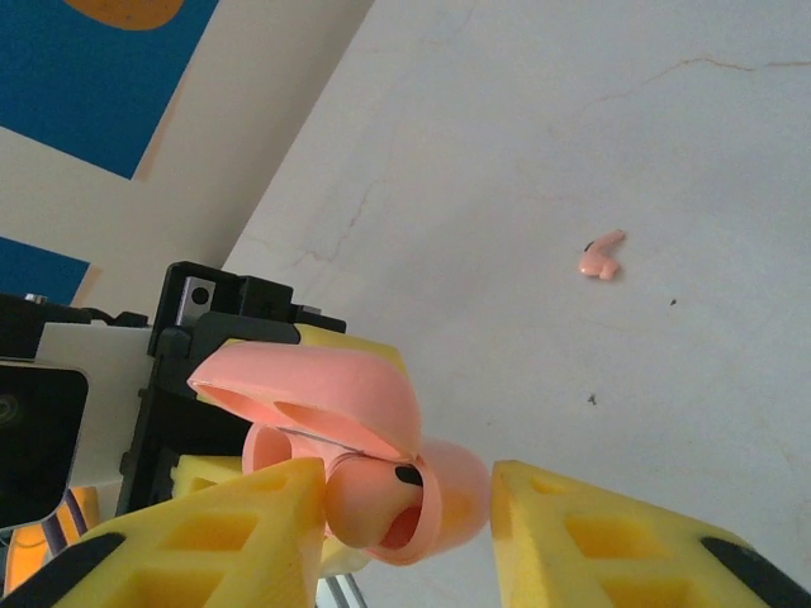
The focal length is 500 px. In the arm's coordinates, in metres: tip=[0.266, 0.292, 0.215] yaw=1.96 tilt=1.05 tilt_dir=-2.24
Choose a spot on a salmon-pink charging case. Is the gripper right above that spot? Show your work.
Salmon-pink charging case: at (338, 405)
Where the gripper would land: (410, 481)
Gap right in the picture ≈ 0.005 m (as if seen from straight overhead; perspective puts the point's pixel left of the landing spot)
Gap up in the picture ≈ 0.011 m
Picture right, in the arm's axes = (cos(yaw), sin(yaw)) = (cos(1.96), sin(1.96)) = (-0.379, 0.925)
Picture up, in the arm's axes = (-sin(yaw), cos(yaw)) = (-0.925, -0.379)
Move = gap right · picture right + gap up · picture up = 0.005 · (-0.379, 0.925) + 0.011 · (-0.925, -0.379) = (-0.012, 0.000) m
Target = tip + move = (0.266, 0.292) + (-0.012, 0.000) = (0.254, 0.292) m
Length of the move = √((-0.012)² + 0.000²) = 0.012 m
Lined up (within 0.02 m)? 0.012 < 0.02, so yes
